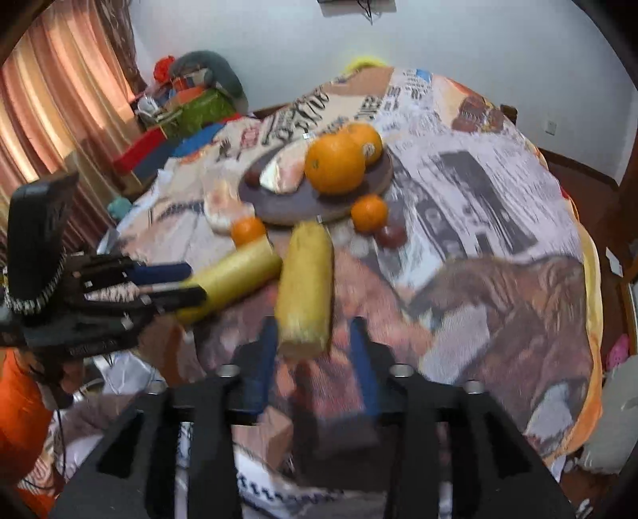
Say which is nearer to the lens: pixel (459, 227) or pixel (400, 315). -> Pixel (400, 315)
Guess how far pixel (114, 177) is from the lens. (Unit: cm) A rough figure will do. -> 127 centimetres
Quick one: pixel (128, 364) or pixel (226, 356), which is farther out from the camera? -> Pixel (128, 364)
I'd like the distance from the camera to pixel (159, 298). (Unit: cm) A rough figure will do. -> 14 centimetres
